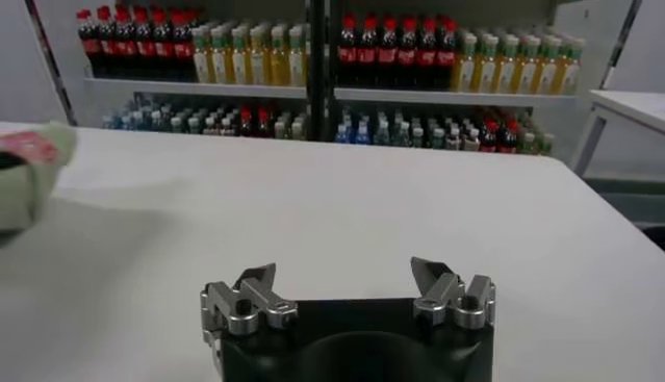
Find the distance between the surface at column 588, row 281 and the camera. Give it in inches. 13.5 inches.
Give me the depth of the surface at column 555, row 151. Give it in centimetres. 139.1 centimetres.
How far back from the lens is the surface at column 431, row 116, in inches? 59.7 inches.
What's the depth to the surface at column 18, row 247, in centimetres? 36.9 centimetres.
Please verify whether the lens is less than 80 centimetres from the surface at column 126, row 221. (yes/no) Yes.
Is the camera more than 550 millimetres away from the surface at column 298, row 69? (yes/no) Yes.
